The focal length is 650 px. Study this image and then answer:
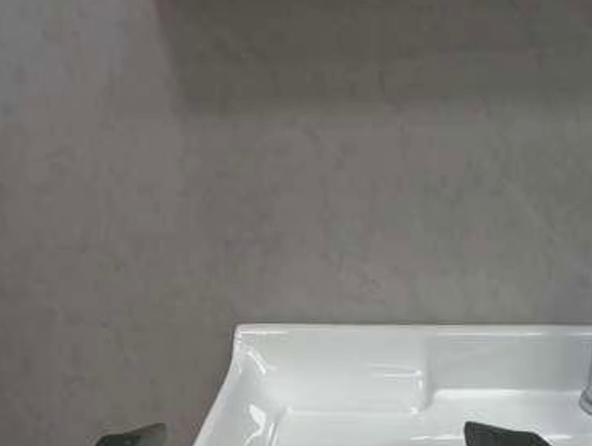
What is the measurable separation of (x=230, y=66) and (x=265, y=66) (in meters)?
0.036

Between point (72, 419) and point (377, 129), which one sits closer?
point (377, 129)

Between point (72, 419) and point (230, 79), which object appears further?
point (72, 419)

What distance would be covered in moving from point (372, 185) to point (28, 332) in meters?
0.442

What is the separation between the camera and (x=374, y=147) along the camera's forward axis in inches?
27.10

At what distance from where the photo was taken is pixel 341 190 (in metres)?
0.699

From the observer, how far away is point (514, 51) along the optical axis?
66.2cm

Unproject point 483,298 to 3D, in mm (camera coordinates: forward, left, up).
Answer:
(709, -207, -84)

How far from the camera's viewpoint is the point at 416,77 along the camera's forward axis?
673 mm

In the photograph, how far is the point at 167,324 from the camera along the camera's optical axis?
741 millimetres

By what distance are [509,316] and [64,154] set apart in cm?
52.4

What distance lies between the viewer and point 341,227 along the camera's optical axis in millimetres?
706

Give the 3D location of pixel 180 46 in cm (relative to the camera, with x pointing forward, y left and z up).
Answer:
(68.4, 12.0, 18.1)

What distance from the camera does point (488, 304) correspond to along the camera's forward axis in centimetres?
71.0

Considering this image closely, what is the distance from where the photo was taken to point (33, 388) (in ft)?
2.528

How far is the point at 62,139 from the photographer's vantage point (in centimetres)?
71.2

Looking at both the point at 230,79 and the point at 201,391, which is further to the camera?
the point at 201,391

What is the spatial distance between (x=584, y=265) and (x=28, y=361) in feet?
2.143

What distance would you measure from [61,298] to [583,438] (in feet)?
1.916

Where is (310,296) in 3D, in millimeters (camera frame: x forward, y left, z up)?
(722, -17, -84)

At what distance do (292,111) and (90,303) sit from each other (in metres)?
0.321
